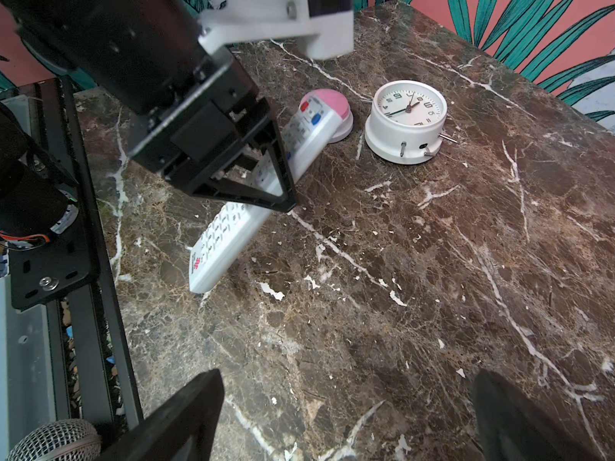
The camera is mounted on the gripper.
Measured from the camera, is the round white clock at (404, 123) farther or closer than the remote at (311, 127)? farther
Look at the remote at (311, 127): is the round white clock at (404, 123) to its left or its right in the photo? right
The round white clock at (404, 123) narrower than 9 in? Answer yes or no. yes
